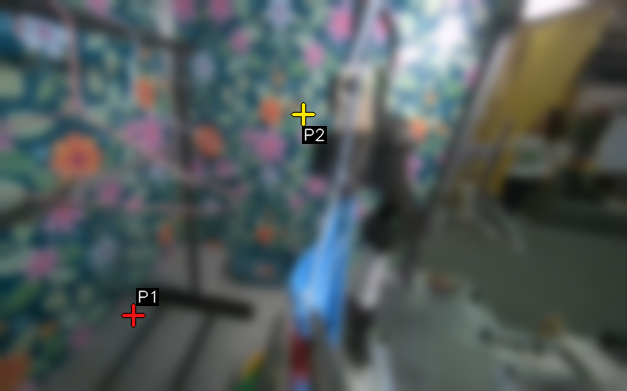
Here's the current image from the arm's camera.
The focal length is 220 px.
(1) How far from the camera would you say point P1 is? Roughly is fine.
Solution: 68 centimeters
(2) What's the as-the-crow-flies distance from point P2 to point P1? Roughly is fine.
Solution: 84 centimeters
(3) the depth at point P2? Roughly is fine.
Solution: 81 centimeters
